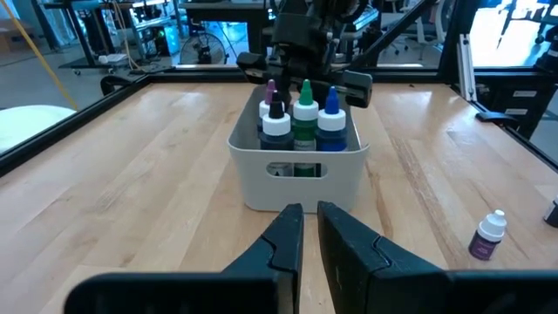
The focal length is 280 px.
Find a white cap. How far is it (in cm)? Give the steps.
Position in the image: (491, 230)
Edges: (487, 239), (499, 210)
Apparent span = √((499 - 487)² + (239 - 210)²) = 31 px
Actual span ≈ 2.6 cm
Distance from the camera = focal length · actual span / apparent span = 280 · 2.6 / 31 = 23.5 cm
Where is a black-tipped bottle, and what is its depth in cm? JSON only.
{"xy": [275, 136], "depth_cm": 28.0}
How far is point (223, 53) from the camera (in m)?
3.35
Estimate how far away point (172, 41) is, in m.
4.10
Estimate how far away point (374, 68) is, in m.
0.71
